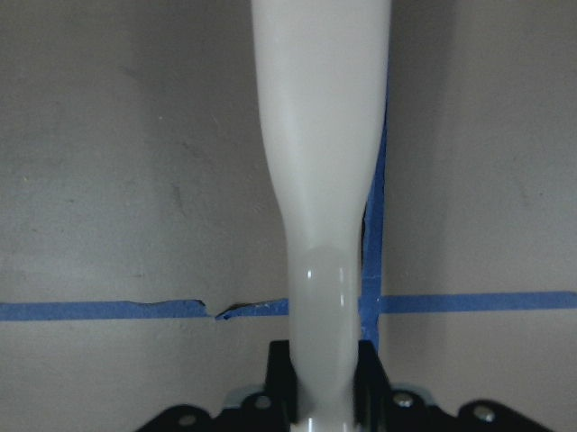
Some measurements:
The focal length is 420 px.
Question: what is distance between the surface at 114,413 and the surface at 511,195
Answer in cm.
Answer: Approx. 23.6 cm

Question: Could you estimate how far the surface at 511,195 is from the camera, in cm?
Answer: Approx. 19.7 cm

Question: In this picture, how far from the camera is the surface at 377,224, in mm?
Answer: Approx. 200 mm

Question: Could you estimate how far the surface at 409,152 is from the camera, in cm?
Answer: Approx. 19.1 cm

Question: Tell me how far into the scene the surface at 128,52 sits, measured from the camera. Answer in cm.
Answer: Approx. 17.9 cm

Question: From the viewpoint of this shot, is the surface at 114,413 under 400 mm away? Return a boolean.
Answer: True

